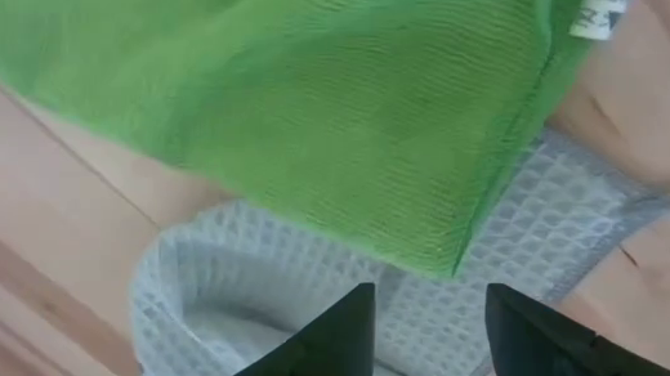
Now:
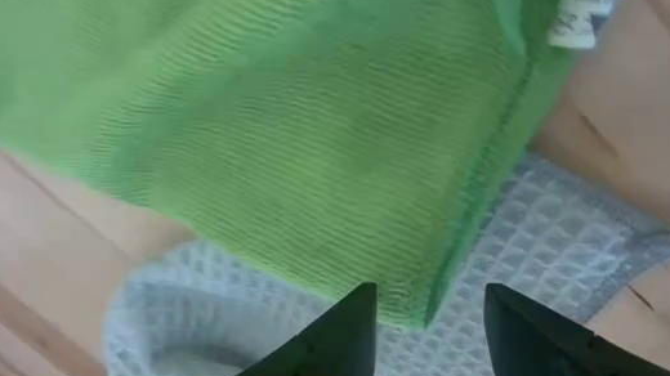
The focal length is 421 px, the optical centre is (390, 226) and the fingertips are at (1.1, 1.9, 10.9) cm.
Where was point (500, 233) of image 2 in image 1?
[515, 198]
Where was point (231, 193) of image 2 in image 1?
[275, 155]
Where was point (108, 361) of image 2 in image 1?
[135, 317]
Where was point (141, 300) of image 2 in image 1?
[173, 258]
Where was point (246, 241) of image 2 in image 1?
[286, 200]
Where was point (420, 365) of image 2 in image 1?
[432, 320]
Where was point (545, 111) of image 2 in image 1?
[565, 92]
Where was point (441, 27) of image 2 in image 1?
[478, 14]
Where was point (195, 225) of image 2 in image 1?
[235, 185]
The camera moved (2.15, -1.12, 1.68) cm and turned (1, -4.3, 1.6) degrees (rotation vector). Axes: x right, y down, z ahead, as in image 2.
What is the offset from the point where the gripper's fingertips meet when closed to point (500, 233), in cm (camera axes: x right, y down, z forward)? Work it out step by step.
In image 1: (515, 198)
Lens distortion: small
Corrected for the turn = (515, 198) rotated by (-1, 4.3, -1.6) degrees = (549, 201)
Parallax in x = 549 - 500 = 49 px
Pixels from centre = 549 - 390 = 159 px
Depth = (focal length * move right - pixels from centre * move ahead) / parallax = (421 * 2.15 - 159 * 1.68) / 49 = (905.15 - 267.12) / 49 = 638.03 / 49 = 13.0 cm
Right of the camera = (x - centre x) * depth / focal length = (500 - 390) * 13.0 / 421 = 3.4 cm
Down from the camera = (y - centre y) * depth / focal length = (233 - 226) * 13.0 / 421 = 0.2 cm
From the fingertips = (right, down, depth) - fingertips = (3.4, 0.2, 13.0) - (1.1, 1.9, 10.9) = (2.3, -1.7, 2.1) cm
If I closed now, would that point be between the fingertips? no
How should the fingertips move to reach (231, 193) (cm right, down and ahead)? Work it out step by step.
In image 1: (275, 155)
Lens distortion: small
Corrected for the turn = (275, 155) rotated by (-1, 4.3, -1.6) degrees = (307, 166)
Parallax in x = 307 - 231 = 76 px
Pixels from centre = 307 - 390 = -83 px
Depth = (focal length * move right - pixels from centre * move ahead) / parallax = (421 * 2.15 - (-83) * 1.68) / 76 = (905.15 - (-139.44)) / 76 = 1044.59 / 76 = 13.7 cm
Right of the camera = (x - centre x) * depth / focal length = (231 - 390) * 13.7 / 421 = -5.2 cm
Down from the camera = (y - centre y) * depth / focal length = (193 - 226) * 13.7 / 421 = -1.1 cm
From the fingertips = (right, down, depth) - fingertips = (-5.2, -1.1, 13.7) - (1.1, 1.9, 10.9) = (-6.3, -3.0, 2.8) cm
If I closed now, would that point be between the fingertips? no
